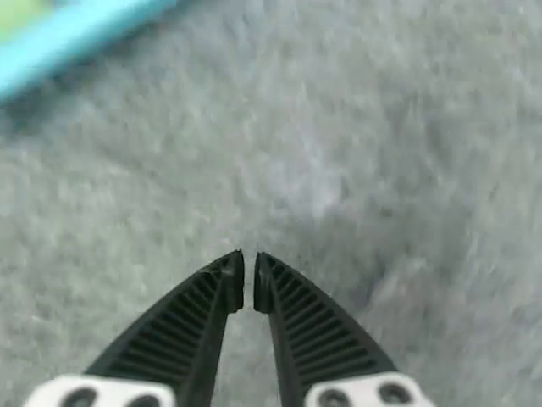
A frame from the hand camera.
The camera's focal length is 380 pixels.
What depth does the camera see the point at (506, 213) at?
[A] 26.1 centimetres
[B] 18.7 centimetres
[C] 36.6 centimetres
B
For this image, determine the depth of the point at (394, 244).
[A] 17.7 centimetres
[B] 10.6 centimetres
A
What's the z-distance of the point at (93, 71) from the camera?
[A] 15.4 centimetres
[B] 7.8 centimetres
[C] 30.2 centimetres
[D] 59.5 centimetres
A
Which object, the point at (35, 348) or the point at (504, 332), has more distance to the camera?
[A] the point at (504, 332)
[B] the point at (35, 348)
A
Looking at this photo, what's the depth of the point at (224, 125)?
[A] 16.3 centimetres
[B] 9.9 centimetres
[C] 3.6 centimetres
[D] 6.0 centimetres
A
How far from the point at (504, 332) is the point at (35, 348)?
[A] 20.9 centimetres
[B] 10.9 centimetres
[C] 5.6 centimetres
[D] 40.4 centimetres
A
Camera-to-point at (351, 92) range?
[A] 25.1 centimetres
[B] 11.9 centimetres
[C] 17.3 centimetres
C
